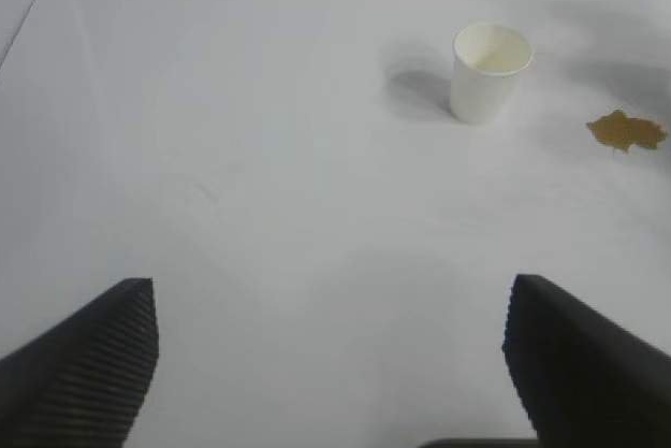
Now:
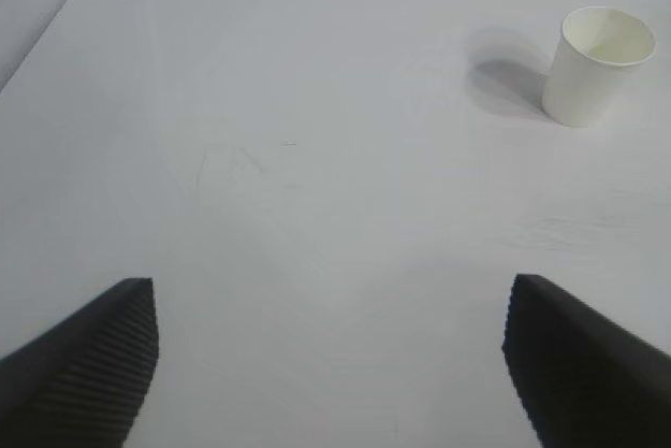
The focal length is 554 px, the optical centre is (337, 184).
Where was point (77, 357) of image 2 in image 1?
on the gripper
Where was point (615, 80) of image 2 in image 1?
[503, 85]
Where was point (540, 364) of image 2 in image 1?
on the gripper
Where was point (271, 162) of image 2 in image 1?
[216, 188]
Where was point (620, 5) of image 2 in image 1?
[511, 8]
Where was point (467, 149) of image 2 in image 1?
[388, 156]
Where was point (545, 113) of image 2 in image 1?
[453, 115]
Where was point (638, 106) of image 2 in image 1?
[530, 101]
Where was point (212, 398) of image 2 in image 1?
[187, 403]
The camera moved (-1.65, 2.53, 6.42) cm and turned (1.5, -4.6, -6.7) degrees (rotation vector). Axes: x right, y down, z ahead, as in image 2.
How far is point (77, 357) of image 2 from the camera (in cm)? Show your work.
Same point in image 1: it moves with the camera, so can't triangulate
Estimated depth ≈ 8.8 cm
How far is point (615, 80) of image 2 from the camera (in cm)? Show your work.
Same point in image 1: (503, 85)
Lens distortion: small
Corrected for the turn = (503, 85) rotated by (-1.5, 4.6, 6.7) degrees = (562, 120)
Disparity in x = 562 − 615 = -53 px
Pixels from centre = 562 − 337 = 225 px
Depth = (focal length × move right − pixels from centre × move ahead) / disparity = (554 × (-1.65) − 225 × 6.42) / (-53) = (-914.1 − 1444.5) / (-53) = -2358.6 / (-53) = 44.5 cm
